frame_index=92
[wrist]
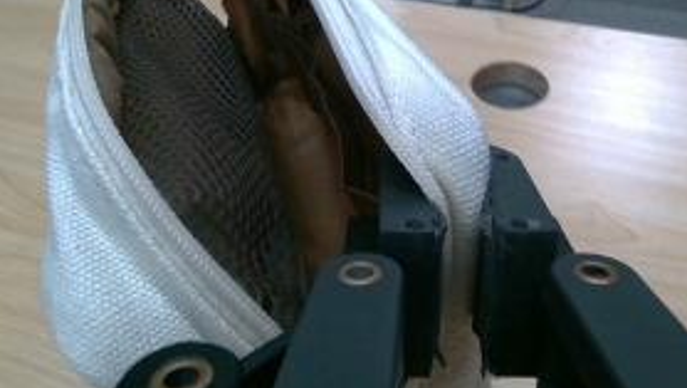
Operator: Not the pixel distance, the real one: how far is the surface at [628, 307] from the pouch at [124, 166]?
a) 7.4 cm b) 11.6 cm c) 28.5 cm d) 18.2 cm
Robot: a)
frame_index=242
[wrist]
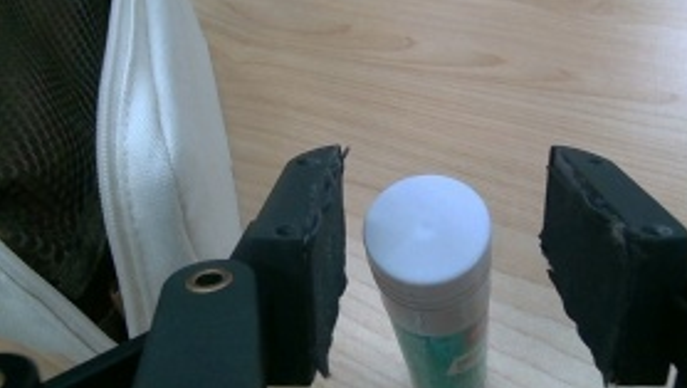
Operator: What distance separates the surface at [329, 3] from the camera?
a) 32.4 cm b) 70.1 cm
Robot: a)
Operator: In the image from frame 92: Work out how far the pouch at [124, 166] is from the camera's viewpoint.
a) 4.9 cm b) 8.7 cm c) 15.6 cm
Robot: b)
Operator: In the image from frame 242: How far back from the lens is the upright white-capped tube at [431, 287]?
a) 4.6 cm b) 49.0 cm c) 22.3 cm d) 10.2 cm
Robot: d)
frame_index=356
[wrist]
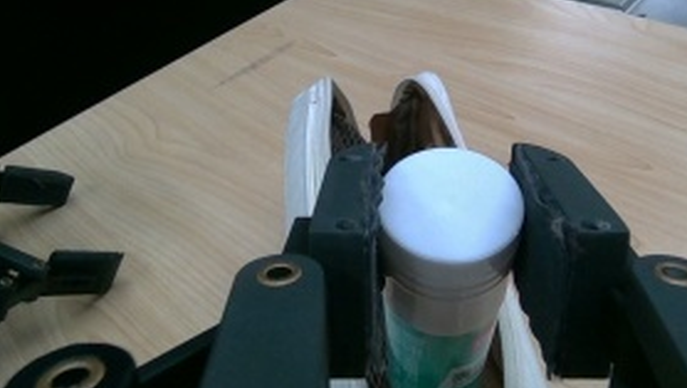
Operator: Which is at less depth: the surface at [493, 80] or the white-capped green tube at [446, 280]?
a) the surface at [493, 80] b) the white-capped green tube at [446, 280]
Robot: b)
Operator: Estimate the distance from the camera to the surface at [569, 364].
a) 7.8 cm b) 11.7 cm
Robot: a)
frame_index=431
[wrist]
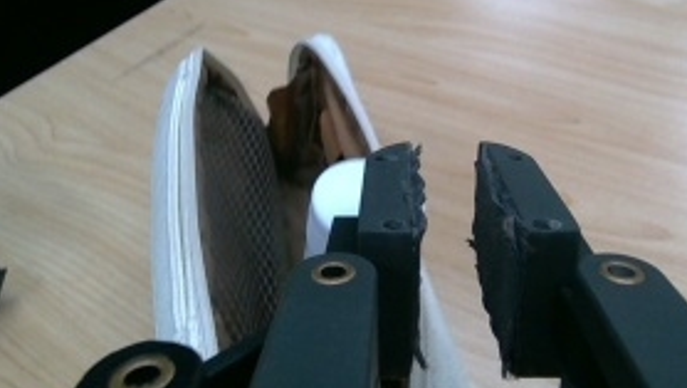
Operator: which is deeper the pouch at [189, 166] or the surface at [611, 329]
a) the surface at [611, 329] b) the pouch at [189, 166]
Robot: b)
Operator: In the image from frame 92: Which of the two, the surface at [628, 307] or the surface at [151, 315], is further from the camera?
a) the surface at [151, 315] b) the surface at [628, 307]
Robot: a)
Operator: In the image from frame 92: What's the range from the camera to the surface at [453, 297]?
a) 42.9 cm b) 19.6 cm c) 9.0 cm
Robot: c)
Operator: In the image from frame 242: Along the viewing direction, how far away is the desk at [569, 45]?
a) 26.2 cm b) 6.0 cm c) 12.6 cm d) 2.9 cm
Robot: a)
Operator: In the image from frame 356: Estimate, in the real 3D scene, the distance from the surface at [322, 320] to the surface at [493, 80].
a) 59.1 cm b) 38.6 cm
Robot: b)
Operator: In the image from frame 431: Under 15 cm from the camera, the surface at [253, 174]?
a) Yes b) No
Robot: b)
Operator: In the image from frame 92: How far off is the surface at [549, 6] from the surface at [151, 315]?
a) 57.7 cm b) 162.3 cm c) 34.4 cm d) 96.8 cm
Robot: b)
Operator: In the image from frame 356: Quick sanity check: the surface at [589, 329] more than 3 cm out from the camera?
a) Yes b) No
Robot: a)
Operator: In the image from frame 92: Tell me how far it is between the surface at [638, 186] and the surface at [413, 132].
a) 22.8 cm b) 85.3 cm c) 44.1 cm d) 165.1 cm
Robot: a)
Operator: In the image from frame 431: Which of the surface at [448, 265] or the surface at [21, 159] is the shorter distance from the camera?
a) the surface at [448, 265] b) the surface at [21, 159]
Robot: a)
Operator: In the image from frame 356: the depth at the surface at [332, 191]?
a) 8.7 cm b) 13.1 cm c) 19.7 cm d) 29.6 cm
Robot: a)
